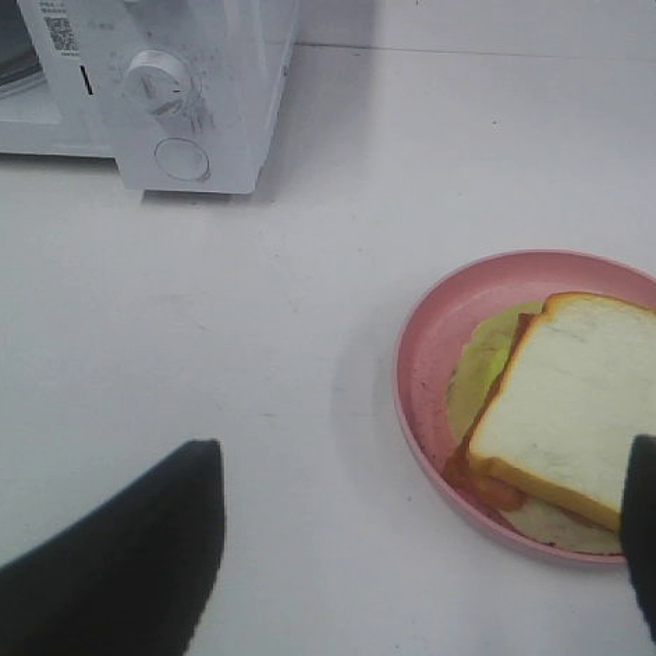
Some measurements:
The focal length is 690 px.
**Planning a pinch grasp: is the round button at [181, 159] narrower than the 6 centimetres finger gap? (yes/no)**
yes

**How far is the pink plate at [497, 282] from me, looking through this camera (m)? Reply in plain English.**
From the viewpoint of this photo, the pink plate at [497, 282] is 0.46 metres away.

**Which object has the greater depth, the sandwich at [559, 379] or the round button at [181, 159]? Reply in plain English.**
Out of the sandwich at [559, 379] and the round button at [181, 159], the one further from the camera is the round button.

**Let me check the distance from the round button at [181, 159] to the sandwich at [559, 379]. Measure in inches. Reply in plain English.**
The actual distance between the round button at [181, 159] and the sandwich at [559, 379] is close to 12 inches.

